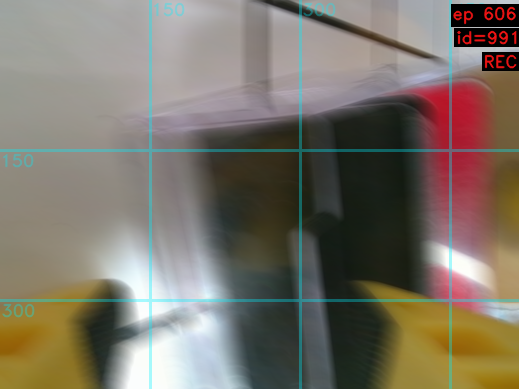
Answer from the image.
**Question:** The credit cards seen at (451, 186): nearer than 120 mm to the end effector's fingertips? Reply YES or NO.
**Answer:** YES.

